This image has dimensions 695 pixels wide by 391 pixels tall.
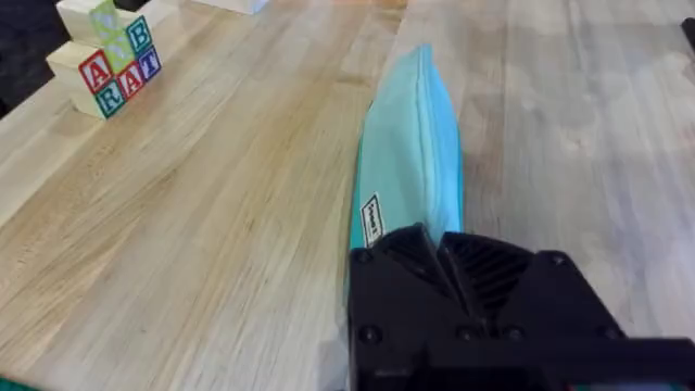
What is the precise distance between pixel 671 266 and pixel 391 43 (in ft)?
1.158

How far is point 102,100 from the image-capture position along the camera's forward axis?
1.173ft

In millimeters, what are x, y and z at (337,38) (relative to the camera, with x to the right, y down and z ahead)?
(-9, -194, 477)

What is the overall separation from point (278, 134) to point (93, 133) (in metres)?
0.165

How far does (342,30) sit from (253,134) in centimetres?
20.6

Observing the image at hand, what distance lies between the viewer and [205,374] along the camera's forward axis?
9.52 inches

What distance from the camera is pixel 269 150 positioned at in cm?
35.8

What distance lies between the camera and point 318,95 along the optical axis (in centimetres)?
40.9

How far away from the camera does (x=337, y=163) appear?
0.353m

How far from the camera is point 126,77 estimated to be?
0.377m

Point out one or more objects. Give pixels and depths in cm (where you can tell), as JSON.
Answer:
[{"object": "table", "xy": [196, 217], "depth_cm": 30.9}, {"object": "bag", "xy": [411, 152]}, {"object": "small white label", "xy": [373, 221]}, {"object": "letter blocks", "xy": [106, 57], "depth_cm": 34.8}]

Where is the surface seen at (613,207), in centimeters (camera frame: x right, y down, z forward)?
(23.1, 0.7, 34.1)

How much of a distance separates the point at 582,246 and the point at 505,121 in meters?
0.148

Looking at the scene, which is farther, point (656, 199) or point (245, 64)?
point (245, 64)

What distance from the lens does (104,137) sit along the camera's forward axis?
14.02 inches

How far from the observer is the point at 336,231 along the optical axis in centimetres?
30.9

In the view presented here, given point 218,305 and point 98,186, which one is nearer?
point 218,305

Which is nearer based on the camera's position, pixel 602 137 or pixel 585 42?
pixel 602 137
